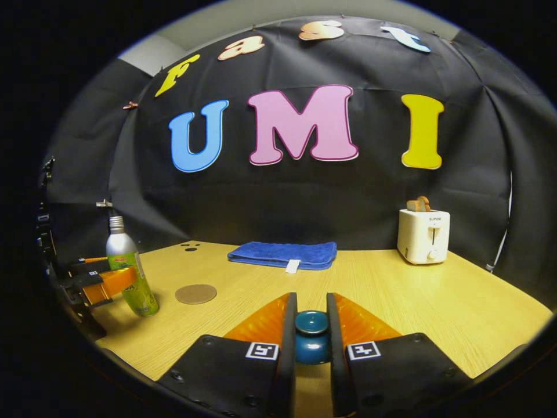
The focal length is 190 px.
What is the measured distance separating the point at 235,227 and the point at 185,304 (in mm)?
492

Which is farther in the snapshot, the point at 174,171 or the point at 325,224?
the point at 174,171

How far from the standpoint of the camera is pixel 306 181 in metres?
0.62

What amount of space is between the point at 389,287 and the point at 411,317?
0.409ft

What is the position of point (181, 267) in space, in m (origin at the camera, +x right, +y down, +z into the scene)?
(-0.320, 0.205, 0.515)

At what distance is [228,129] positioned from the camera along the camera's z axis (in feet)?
2.16

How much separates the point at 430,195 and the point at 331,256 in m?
0.44

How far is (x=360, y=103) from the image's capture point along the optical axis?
1.583ft

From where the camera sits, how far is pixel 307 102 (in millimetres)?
539

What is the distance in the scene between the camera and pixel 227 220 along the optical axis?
77.0 centimetres

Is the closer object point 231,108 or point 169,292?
point 169,292

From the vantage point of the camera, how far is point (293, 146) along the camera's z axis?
599 millimetres

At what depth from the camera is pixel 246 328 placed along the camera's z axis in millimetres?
86

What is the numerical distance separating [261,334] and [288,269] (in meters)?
0.43

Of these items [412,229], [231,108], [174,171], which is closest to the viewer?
[412,229]

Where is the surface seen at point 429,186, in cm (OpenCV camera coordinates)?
(51.8, -9.5, 48.6)

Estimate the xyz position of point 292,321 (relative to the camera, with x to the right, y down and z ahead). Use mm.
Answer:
(5, 78, 94)

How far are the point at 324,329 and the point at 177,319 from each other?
285mm

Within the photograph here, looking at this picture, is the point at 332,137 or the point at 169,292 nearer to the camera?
the point at 169,292

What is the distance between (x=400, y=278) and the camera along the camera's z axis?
34.3 centimetres

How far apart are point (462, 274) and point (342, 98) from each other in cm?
70.0

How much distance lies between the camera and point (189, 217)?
824 mm

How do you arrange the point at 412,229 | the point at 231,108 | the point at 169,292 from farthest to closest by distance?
1. the point at 231,108
2. the point at 412,229
3. the point at 169,292
